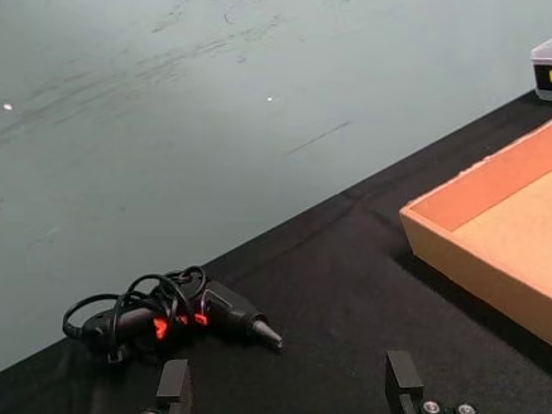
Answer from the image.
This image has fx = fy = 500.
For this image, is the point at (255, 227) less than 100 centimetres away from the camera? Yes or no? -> Yes.
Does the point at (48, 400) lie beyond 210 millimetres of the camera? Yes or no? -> Yes.
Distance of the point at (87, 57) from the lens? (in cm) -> Approximately 62.1 centimetres.
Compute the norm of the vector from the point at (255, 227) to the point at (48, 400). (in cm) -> Approximately 44.4 centimetres.
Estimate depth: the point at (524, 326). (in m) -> Approximately 0.279 metres.
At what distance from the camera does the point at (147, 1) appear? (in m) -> Approximately 0.620 metres.
